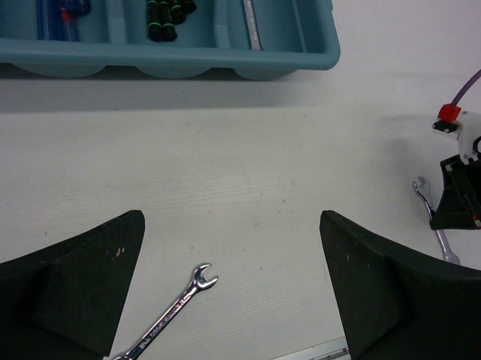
The distance separating the wrench at column 174, row 310 from the fingertips is 22.5 centimeters.
